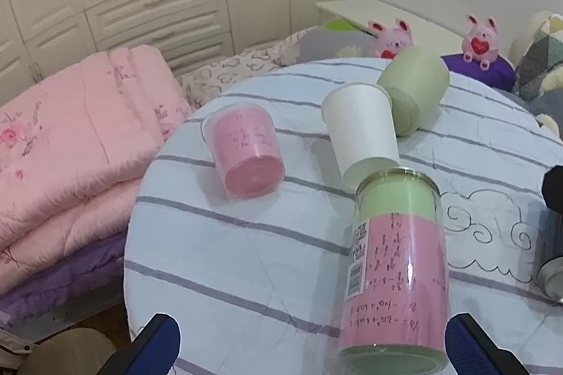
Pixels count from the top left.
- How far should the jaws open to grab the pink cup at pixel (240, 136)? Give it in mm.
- About 58mm
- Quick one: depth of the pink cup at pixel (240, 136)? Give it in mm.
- About 262mm
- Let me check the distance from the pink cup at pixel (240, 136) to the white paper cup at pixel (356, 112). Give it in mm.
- About 104mm
